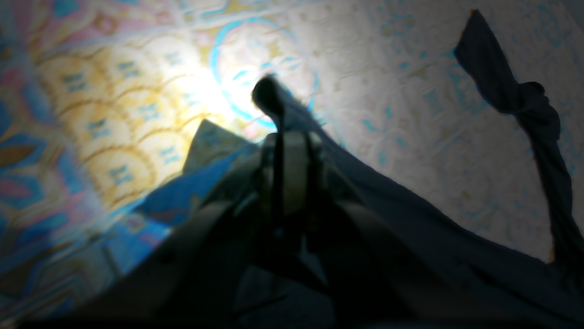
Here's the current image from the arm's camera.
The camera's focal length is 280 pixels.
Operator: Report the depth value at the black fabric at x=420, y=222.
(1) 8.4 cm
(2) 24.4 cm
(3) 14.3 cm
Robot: (2)
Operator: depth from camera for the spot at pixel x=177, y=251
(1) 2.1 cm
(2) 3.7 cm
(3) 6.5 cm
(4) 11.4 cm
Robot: (3)
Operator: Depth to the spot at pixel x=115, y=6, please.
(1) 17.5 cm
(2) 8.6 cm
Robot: (1)
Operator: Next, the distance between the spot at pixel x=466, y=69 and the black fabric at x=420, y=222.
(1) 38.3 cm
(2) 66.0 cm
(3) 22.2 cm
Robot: (3)
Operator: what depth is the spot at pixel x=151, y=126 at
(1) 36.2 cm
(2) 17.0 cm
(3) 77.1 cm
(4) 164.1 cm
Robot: (2)
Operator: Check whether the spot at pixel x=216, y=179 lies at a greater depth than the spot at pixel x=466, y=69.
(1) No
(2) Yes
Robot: (1)
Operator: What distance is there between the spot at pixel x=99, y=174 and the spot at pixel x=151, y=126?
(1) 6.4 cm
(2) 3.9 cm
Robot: (2)
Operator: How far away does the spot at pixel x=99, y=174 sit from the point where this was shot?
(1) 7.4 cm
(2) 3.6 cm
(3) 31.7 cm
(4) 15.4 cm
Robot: (4)
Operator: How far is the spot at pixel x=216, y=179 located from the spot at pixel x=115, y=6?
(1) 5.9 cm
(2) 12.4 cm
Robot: (2)
